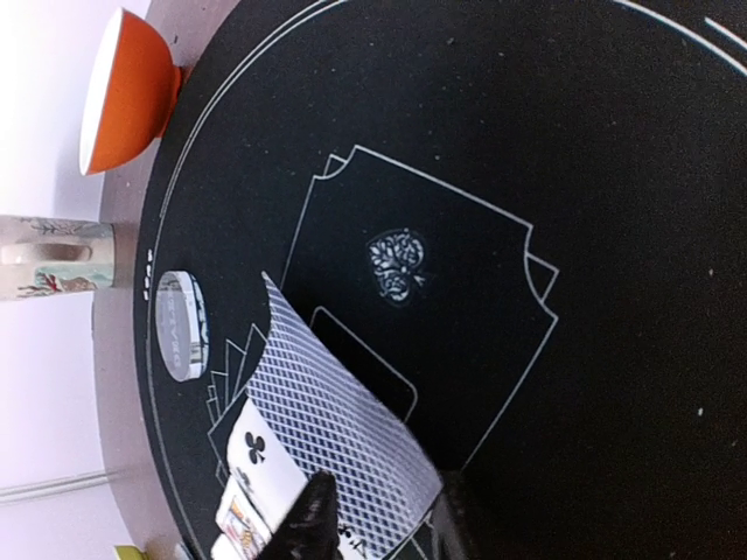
Suppose the white patterned mug gets nudged to the left in the picture; would it end up more centred?
=> No.
As the wrist camera sees it, which direction, right or left, brings the gripper toward contact with the white patterned mug?
=> Left.
To retreat from the orange bowl at (x=135, y=78), should a gripper at the image's centre head left or right in the picture?
=> Right.
